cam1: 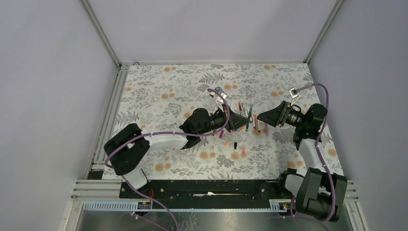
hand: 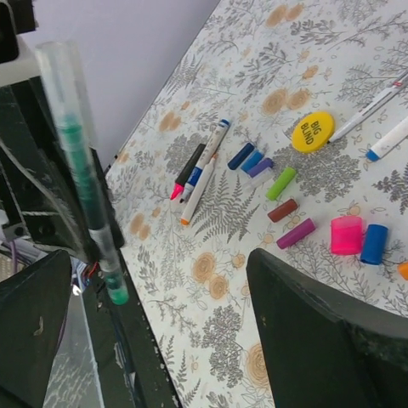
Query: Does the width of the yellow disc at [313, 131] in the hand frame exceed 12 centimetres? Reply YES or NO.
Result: NO
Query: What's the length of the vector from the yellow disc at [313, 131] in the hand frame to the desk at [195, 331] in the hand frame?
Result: 26.2 centimetres
